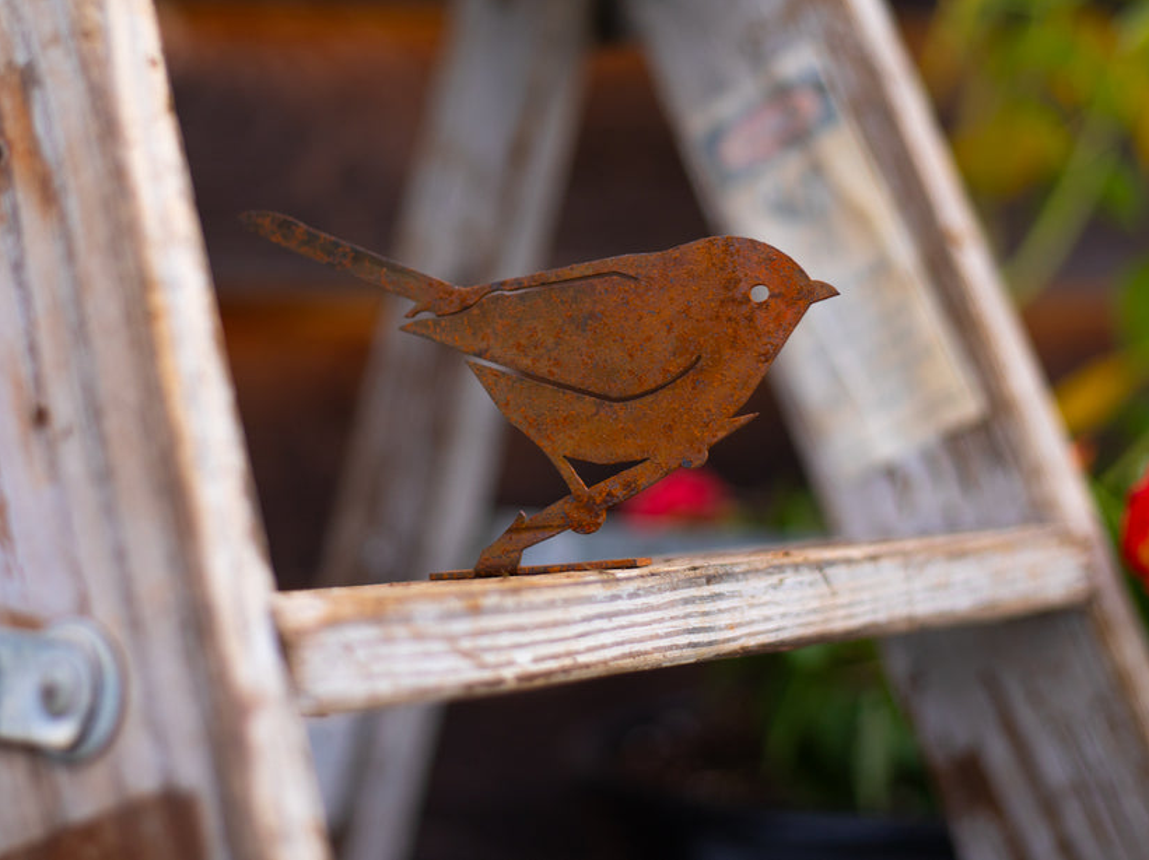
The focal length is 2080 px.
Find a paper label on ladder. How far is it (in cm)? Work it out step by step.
Location: (851, 245)
Endpoints: (759, 76), (908, 449)
Apparent size = sqrt((908 - 759)^2 + (449 - 76)^2) = 402 px
True size: about 16.6 cm
Distance = focal length * true size / apparent size = 2080 * 16.6 / 402 = 85.9 cm
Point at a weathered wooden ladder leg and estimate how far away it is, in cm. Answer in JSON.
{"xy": [907, 362], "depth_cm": 84.5}
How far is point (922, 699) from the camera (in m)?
0.850
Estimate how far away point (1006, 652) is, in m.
0.822
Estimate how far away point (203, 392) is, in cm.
54.1
